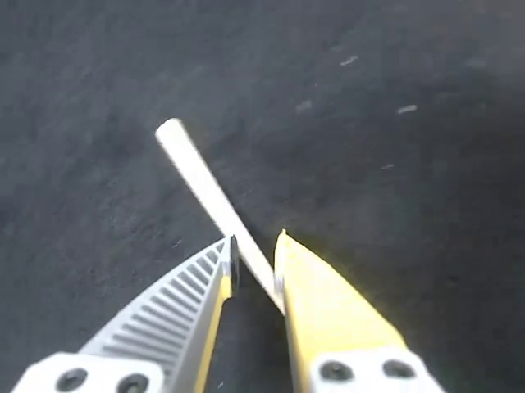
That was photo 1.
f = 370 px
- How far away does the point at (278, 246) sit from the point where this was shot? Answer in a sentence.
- Its depth is about 122 millimetres.
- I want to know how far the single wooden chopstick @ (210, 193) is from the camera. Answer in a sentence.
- It's 125 millimetres away.
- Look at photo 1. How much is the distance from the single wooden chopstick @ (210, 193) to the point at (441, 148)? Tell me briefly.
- Around 76 millimetres, point to point.
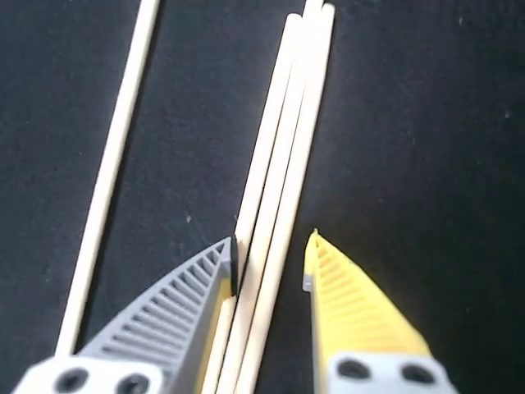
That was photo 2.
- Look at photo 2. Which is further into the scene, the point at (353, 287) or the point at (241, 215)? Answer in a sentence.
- The point at (241, 215) sits farther back.
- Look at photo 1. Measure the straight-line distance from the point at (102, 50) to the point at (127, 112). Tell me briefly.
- Best guess: 21 millimetres.
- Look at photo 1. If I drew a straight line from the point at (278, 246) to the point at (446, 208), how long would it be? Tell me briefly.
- Around 56 millimetres, point to point.
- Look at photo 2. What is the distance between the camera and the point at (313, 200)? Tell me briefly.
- Around 151 millimetres.
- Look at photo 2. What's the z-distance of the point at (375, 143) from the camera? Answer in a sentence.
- It's roughly 145 millimetres from the lens.
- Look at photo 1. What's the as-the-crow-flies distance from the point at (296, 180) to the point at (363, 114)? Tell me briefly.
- 30 millimetres
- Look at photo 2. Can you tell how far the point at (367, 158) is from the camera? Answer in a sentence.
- It's about 146 millimetres away.
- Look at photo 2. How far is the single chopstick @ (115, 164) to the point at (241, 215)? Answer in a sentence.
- The distance is about 59 millimetres.
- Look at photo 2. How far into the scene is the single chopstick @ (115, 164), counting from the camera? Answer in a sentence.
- Its depth is about 160 millimetres.
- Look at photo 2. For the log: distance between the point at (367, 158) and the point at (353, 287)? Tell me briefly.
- 60 millimetres or so.
